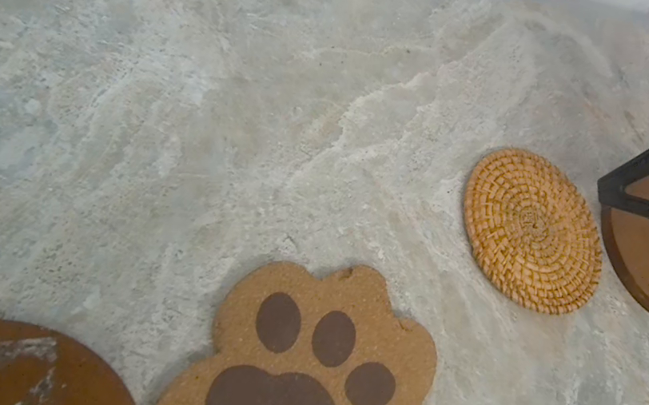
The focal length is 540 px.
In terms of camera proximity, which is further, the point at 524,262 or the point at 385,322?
the point at 524,262

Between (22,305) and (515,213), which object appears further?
(515,213)

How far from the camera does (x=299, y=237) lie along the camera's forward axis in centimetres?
27.8

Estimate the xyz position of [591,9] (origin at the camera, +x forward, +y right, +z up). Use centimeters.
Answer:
(45.9, 25.0, 17.0)

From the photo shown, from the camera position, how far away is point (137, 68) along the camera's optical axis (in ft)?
0.95

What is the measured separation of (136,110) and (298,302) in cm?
11.5

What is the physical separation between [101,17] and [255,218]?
0.12 meters

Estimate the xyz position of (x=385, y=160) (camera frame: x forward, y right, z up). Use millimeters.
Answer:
(312, 37, 23)

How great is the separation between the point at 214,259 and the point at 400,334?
0.305ft

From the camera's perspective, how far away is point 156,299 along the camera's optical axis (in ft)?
0.82

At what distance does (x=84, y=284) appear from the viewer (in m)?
0.24

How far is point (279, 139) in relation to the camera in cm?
29.8

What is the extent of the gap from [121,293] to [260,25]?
15.9 centimetres

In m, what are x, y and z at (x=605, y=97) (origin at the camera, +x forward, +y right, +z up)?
(0.409, 0.235, 0.082)

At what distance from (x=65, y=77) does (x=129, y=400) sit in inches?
5.57

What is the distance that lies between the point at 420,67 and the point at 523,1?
14.4 centimetres

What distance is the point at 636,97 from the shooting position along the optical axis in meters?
0.42

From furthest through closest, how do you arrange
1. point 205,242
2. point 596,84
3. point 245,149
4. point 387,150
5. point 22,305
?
1. point 596,84
2. point 387,150
3. point 245,149
4. point 205,242
5. point 22,305

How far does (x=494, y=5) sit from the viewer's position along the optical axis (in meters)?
0.41

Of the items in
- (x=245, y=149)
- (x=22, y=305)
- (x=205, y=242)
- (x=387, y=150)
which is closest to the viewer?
(x=22, y=305)

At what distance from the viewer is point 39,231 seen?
248mm

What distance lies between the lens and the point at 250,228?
0.894ft

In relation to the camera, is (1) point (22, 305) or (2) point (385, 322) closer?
(1) point (22, 305)
